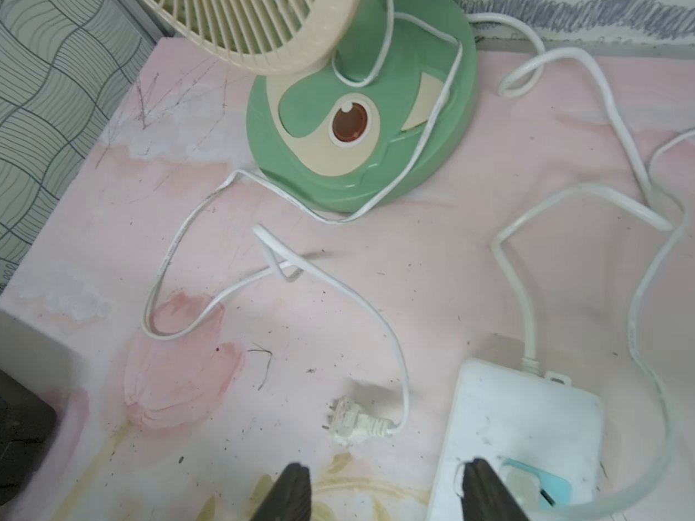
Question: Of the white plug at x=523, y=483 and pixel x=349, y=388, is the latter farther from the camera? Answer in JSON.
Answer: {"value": true}

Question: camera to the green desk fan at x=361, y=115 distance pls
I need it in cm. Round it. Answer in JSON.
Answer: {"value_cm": 30}

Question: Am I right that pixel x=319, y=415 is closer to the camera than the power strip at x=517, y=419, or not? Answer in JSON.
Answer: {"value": false}

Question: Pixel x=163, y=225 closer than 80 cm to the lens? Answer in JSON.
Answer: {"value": true}

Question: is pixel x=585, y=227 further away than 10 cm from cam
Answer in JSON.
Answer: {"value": true}

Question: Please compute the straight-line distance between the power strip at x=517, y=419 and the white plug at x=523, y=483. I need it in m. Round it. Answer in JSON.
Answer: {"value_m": 0.03}

